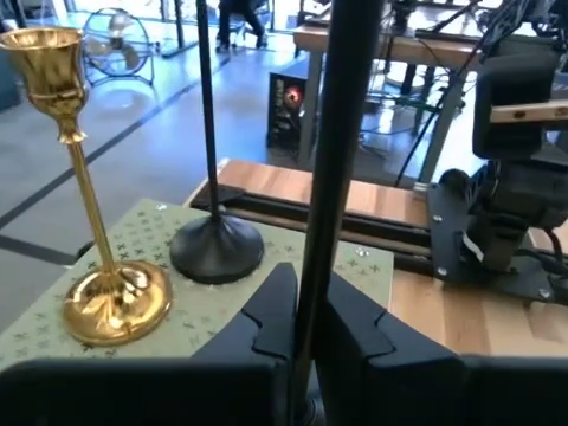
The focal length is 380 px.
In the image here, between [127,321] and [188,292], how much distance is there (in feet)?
0.141

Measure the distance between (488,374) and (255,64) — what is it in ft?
13.060

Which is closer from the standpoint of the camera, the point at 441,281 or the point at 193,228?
the point at 193,228

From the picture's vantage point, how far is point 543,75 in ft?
0.723

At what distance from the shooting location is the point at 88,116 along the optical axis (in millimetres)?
2685

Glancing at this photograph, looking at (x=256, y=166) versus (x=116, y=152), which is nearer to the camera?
(x=256, y=166)

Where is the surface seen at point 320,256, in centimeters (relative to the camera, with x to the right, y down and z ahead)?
(0.7, 0.8, 7.2)

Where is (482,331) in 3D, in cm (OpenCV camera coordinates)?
(21.1, 12.7, 41.5)

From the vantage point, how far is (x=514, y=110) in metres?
0.229

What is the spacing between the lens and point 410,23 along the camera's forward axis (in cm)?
156.2

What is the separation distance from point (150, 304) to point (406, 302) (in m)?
0.312

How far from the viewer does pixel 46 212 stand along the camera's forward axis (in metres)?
1.785

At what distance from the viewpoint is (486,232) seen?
42.9 cm

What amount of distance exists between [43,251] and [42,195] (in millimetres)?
473

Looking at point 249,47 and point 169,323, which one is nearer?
point 169,323

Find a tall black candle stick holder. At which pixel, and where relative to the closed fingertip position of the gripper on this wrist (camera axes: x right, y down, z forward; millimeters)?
[334,142], offset (2, -31, -52)

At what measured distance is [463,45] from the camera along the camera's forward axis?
143.9 cm

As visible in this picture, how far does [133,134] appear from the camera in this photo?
2467mm
